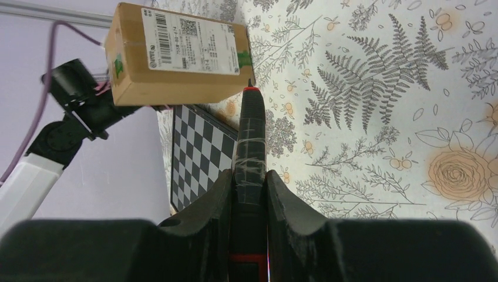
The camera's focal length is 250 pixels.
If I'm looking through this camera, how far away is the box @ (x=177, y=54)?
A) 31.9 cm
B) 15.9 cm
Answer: A) 31.9 cm
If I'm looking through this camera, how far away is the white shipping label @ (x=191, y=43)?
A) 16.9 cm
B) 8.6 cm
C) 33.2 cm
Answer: C) 33.2 cm
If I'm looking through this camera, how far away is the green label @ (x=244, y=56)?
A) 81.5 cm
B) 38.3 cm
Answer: B) 38.3 cm
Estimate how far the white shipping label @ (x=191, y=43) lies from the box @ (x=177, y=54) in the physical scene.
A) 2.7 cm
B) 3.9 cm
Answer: A) 2.7 cm
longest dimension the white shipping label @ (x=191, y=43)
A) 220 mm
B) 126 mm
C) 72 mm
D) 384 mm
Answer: B) 126 mm
